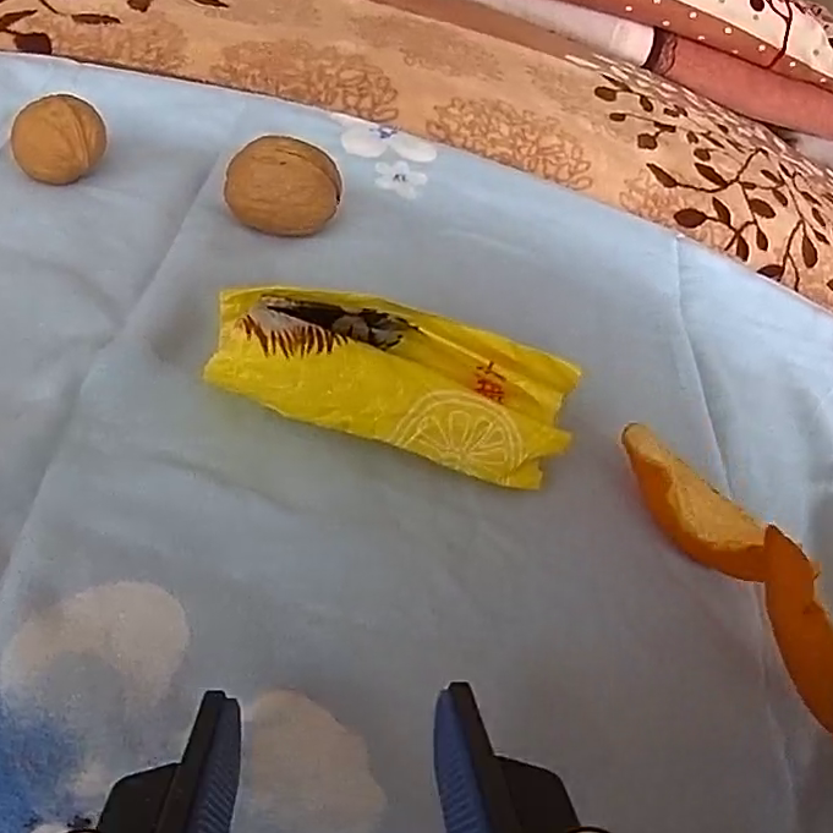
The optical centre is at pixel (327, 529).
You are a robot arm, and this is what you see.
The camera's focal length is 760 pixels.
Assuming the axes x right, y down, z forward, what is the location of the crumpled yellow wrapper in inches relative to the camera?
(0.6, -1.1, 6.9)
